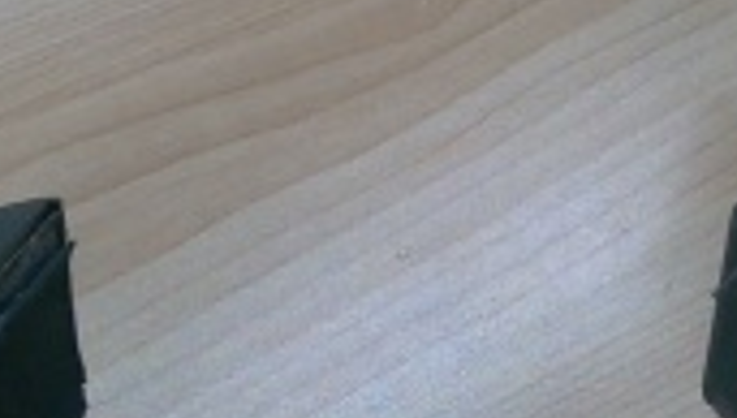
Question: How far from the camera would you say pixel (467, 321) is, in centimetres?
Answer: 18 cm

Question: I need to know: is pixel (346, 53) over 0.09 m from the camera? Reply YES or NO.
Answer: YES

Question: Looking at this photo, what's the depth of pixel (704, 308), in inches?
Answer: 7 in

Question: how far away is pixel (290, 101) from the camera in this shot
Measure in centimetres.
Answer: 20 cm

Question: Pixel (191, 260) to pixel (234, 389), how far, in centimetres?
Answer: 3 cm

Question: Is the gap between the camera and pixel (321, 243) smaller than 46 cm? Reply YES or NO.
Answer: YES

